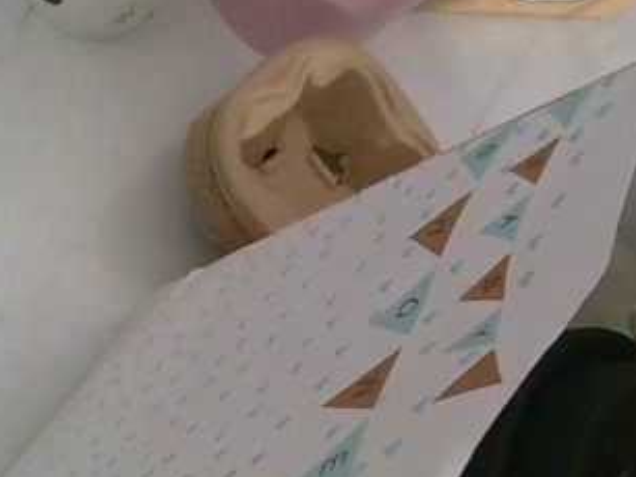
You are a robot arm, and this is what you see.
Q: Say the depth of point <353, 185>. Answer in cm.
A: 39.6
Q: How far from the camera would you say point <195, 73> is? Answer in cm.
A: 41.1
Q: Find the distance between point <353, 185> and point <36, 260>. Answer in cm.
A: 14.8
Q: What's the z-distance of point <226, 177> from the camera? Answer in cm.
A: 32.0
